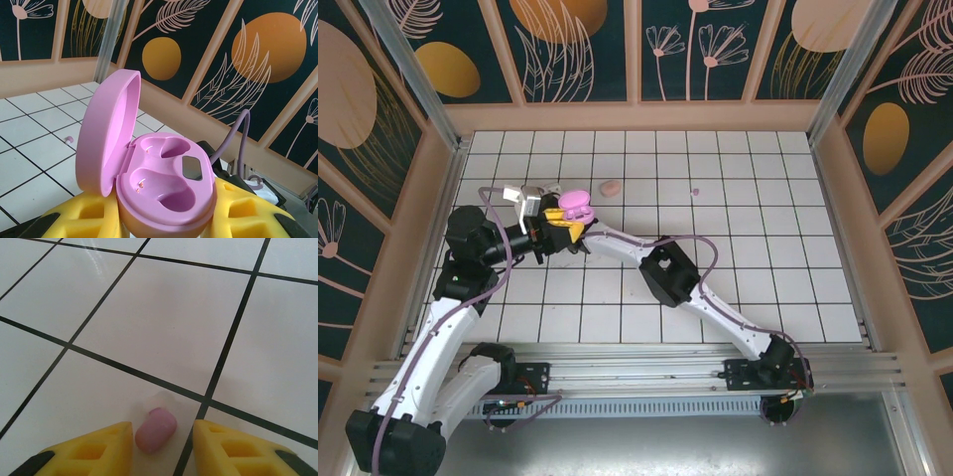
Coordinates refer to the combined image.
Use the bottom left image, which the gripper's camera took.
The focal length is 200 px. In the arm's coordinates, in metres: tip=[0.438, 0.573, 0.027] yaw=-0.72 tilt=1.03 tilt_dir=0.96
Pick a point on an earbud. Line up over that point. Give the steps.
Earbud: pixel (155, 430)
Going straight down, the gripper lands at: (163, 431)
Gap right in the image ~ -0.003 m
Gap up in the image ~ -0.001 m
Image right, in the arm's axes = (cos(yaw), sin(yaw)) = (cos(-0.72), sin(-0.72)) = (0.752, -0.659)
Image up, in the arm's axes = (-sin(yaw), cos(yaw)) = (0.659, 0.752)
Move = gap right * image right + gap up * image up = -0.003 * (0.752, -0.659) + (-0.001) * (0.659, 0.752) = (-0.003, 0.001) m
Target = tip + move = (0.438, 0.573) + (-0.003, 0.001) = (0.435, 0.574) m
Distance to move = sqrt((-0.003)**2 + 0.001**2) = 0.003 m
Already lined up (within 0.02 m)? 0.003 < 0.02, so yes
